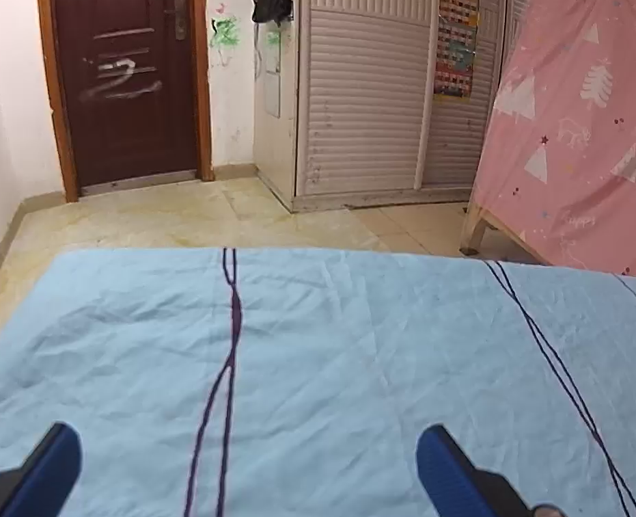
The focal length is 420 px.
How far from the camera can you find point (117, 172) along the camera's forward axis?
7.422ft

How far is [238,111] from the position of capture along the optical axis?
2.37 m

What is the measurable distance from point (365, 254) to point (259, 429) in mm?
169

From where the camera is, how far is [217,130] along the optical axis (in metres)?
2.38

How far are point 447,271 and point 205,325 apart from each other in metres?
0.18

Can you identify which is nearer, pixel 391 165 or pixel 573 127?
pixel 573 127

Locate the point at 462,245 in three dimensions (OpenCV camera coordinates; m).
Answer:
(0.705, -0.076, 1.979)

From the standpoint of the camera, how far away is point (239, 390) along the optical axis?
0.625 feet

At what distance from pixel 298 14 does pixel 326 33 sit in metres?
0.17

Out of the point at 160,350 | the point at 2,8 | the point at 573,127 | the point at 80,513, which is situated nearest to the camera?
the point at 80,513

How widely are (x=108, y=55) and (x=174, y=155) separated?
0.74 meters

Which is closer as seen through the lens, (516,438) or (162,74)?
(516,438)

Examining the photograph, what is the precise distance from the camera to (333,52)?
180.4cm

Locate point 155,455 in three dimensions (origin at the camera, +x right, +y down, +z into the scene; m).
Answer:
(-0.066, 0.081, 0.152)

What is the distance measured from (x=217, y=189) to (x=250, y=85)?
2.129 ft

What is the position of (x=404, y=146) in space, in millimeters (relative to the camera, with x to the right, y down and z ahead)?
(479, -612, 2222)

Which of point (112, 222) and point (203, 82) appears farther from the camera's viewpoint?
point (203, 82)

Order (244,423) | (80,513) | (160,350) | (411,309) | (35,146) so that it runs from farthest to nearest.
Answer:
(35,146) > (411,309) > (160,350) > (244,423) > (80,513)

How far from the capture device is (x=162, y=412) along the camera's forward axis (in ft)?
0.57

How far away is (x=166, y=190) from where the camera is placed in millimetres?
2330

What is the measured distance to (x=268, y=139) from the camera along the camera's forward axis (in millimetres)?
2252

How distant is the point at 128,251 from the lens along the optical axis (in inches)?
11.53

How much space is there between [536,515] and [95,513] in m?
0.15
